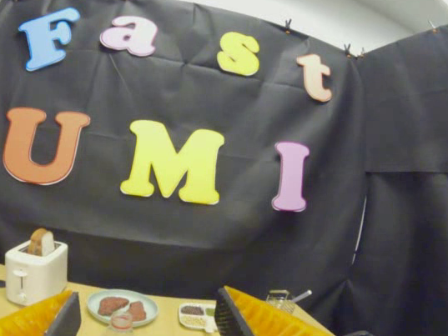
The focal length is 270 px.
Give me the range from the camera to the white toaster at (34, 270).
47.3 centimeters

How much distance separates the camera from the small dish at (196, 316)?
64.3 centimeters

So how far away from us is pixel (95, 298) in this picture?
59.9 centimeters

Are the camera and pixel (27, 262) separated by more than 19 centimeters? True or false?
True

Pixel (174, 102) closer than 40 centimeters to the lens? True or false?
False

